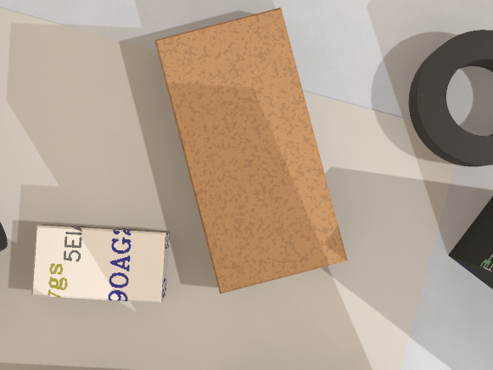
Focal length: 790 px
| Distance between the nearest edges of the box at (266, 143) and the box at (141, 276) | 1.6 cm |
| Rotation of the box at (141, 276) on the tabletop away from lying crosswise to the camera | 3° |
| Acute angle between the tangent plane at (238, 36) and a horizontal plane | 0° |
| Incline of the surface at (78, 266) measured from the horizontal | 0° |
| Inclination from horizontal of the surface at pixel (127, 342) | 0° |
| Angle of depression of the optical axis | 89° |
